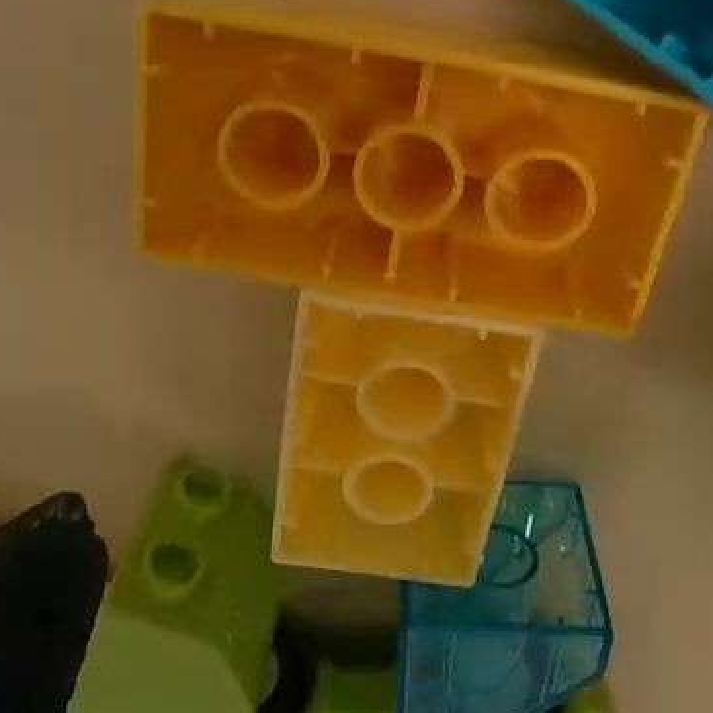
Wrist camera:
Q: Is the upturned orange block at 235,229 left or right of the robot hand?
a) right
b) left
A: b)
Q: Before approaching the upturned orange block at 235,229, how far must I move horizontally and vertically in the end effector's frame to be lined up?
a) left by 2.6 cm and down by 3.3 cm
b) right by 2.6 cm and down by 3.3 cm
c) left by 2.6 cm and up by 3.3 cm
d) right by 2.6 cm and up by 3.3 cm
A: c)
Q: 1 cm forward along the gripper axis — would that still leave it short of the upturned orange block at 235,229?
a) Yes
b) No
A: a)
